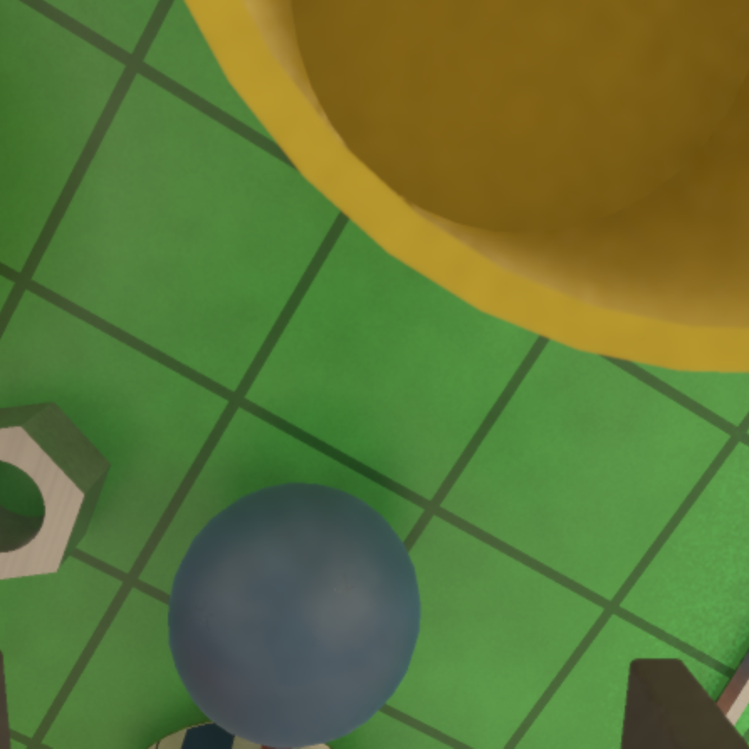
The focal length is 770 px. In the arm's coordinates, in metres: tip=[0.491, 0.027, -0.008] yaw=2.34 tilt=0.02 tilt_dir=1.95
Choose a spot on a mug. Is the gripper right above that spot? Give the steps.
Mug: at (612, 130)
Going straight down, the gripper lands at: (321, 688)
Error right in the picture: about 0.044 m
Error up in the picture: about 0.077 m
Picture right, in the arm's axes = (cos(yaw), sin(yaw)) = (cos(2.34), sin(2.34)) = (-0.696, 0.718)
Picture up, in the arm's axes = (-sin(yaw), cos(yaw)) = (-0.718, -0.696)
Move = error right * picture right + error up * picture up = 0.044 * (-0.696, 0.718) + 0.077 * (-0.718, -0.696) = (-0.086, -0.022) m
New position = tip + move = (0.491, 0.027) + (-0.086, -0.022) = (0.405, 0.005) m
Distance to move = sqrt((-0.086)^2 + (-0.022)^2) = 0.089 m
Lined up (within 0.02 m)? 0.089 >= 0.02, so no
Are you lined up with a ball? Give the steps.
Ball: at (294, 615)
Going straight down, the gripper lands at: (321, 688)
Error right in the picture: about -0.004 m
Error up in the picture: about 0.009 m
Picture right, in the arm's axes = (cos(yaw), sin(yaw)) = (cos(2.34), sin(2.34)) = (-0.696, 0.718)
Picture up, in the arm's axes = (-sin(yaw), cos(yaw)) = (-0.718, -0.696)
Move = error right * picture right + error up * picture up = -0.004 * (-0.696, 0.718) + 0.009 * (-0.718, -0.696) = (-0.004, -0.009) m
New position = tip + move = (0.491, 0.027) + (-0.004, -0.009) = (0.487, 0.018) m
Distance to move = sqrt((-0.004)^2 + (-0.009)^2) = 0.010 m
Lined up (within 0.02 m)? 0.010 < 0.02, so yes
